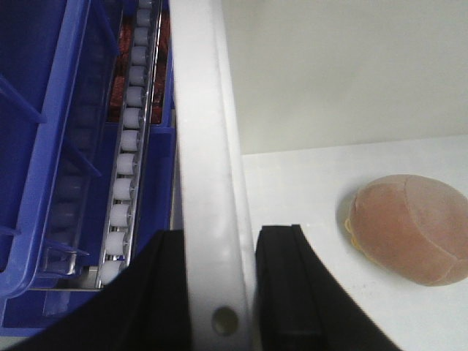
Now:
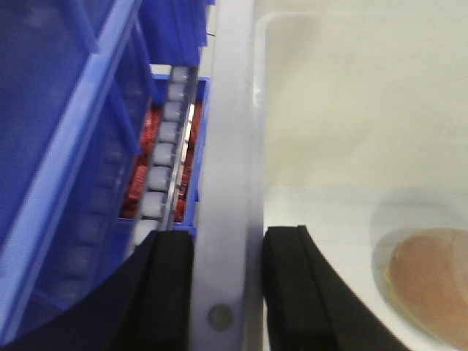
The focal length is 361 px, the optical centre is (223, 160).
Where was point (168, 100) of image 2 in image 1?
[138, 8]
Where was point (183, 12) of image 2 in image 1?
out of view
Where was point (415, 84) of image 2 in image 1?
out of view
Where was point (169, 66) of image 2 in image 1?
out of view
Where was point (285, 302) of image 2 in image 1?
on the gripper
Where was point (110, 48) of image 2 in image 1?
out of view
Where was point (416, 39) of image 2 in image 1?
out of view
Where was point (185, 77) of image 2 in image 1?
out of view
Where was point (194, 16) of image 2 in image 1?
out of view
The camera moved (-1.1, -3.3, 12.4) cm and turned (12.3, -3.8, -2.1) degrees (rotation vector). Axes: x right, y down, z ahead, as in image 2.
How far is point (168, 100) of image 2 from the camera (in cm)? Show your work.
In image 1: (138, 8)
Lens distortion: small
Corrected for the turn = (138, 8) rotated by (-12.3, 3.8, 2.1) degrees = (171, 92)
Disparity in y = 92 - 100 = -8 px, too small to triangulate
Estimated depth ≈ 53.0 cm
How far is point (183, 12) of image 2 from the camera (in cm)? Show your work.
In image 1: out of view, so can't triangulate
Estimated depth ≈ 49.3 cm
